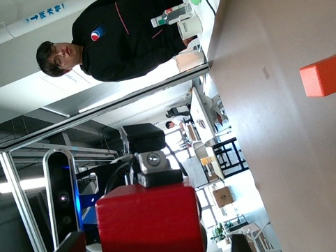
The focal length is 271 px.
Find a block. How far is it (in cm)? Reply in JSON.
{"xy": [151, 237], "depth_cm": 13.5}
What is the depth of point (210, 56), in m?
1.277
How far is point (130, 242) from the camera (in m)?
0.136
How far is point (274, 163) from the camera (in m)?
0.946
